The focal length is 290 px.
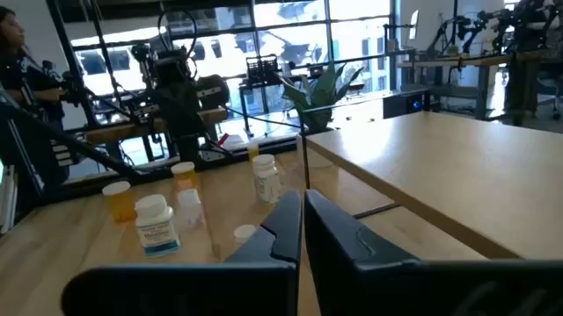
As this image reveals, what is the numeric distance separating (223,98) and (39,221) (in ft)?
1.490

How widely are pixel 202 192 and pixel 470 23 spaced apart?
309.6cm

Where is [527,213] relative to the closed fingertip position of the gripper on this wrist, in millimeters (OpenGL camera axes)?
(129, -12, -54)

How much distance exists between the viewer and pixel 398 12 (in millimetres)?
3401

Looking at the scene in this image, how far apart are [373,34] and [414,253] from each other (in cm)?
376.5

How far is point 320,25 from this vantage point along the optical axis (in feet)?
11.324

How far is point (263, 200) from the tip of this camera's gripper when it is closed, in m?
0.418

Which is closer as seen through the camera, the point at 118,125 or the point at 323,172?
the point at 323,172

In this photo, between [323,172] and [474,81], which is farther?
[474,81]

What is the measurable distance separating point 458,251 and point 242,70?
3283mm

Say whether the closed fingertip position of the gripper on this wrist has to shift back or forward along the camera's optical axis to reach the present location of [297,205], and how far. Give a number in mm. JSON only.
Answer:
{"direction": "back", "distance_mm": 19}

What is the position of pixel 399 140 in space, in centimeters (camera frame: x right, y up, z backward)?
(12.7, 2.2, -31.4)

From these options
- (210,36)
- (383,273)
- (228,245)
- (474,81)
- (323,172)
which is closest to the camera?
(383,273)

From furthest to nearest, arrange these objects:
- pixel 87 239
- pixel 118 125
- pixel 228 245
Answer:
pixel 118 125
pixel 87 239
pixel 228 245

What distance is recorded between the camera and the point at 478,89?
8.122 ft

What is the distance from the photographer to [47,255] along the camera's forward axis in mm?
455

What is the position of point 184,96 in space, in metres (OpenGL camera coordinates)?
(-0.183, 0.118, -0.533)

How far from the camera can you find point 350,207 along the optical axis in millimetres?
472

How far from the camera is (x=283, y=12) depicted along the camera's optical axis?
3.349 metres

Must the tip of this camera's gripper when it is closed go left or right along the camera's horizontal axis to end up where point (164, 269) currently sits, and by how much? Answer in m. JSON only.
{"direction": "left", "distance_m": 0.025}

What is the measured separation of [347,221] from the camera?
3.10 inches

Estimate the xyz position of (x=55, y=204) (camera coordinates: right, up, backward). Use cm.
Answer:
(-52.5, -10.2, -65.9)

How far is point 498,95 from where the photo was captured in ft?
8.854

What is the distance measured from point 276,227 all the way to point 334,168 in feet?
1.903

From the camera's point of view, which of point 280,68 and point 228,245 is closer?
point 228,245

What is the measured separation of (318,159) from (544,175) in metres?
0.461

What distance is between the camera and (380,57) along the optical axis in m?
3.506
